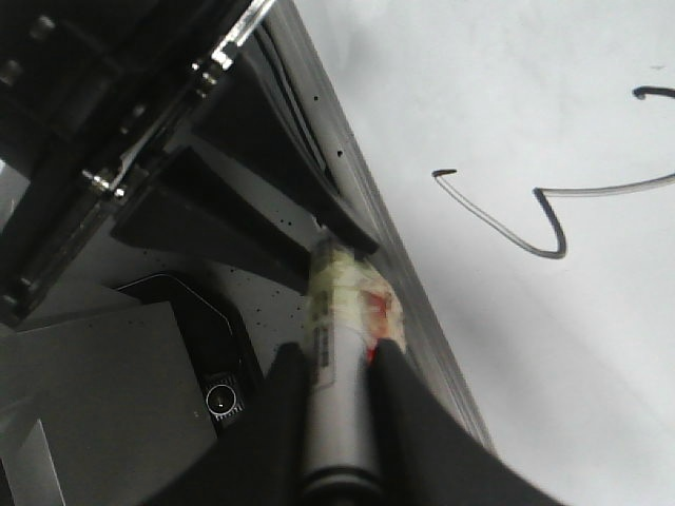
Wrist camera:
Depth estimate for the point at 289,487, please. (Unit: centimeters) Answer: I'd say 6.8 centimeters.
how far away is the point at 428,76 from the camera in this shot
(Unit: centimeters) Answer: Somewhere near 23.5 centimeters.
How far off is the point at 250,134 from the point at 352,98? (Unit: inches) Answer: Looks like 5.3 inches.
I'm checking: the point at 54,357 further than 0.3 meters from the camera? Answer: Yes
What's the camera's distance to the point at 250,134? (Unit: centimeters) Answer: The point at 250,134 sits about 13.9 centimeters away.
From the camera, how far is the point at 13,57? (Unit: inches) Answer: 4.6 inches.
